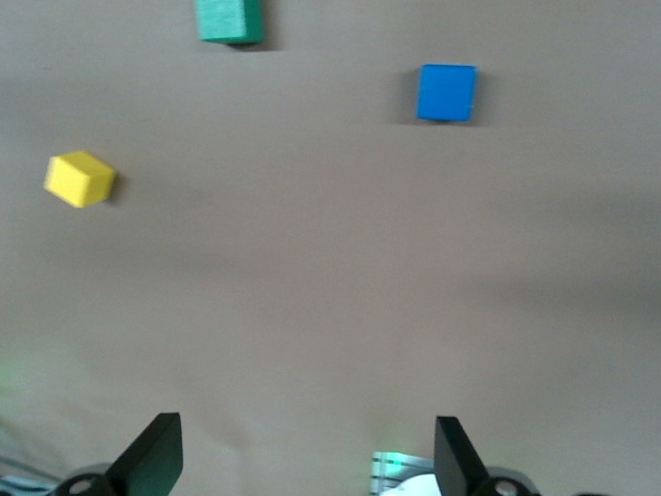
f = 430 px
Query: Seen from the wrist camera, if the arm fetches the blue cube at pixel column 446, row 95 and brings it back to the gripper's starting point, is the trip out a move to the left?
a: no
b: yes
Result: a
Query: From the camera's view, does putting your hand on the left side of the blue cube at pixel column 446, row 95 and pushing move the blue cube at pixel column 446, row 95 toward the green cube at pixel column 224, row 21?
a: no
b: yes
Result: a
